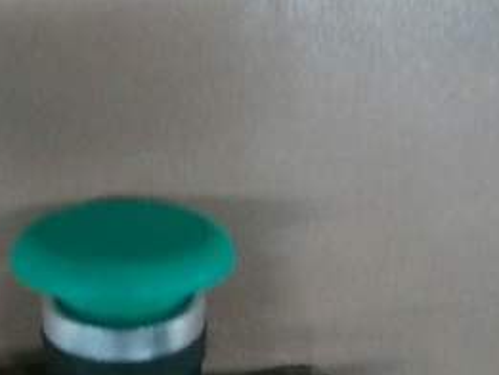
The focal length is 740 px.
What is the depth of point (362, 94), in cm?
14.7
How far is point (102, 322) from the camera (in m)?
0.127
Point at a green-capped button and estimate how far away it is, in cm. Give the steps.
Pixel: (121, 263)
Edges: (12, 263), (234, 263)
Apparent size = 234 - 12 = 222 px
Physical size: about 4.0 cm
Depth = focal length * physical size / apparent size = 740 * 4.0 / 222 = 13.3 cm
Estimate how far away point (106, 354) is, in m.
0.126
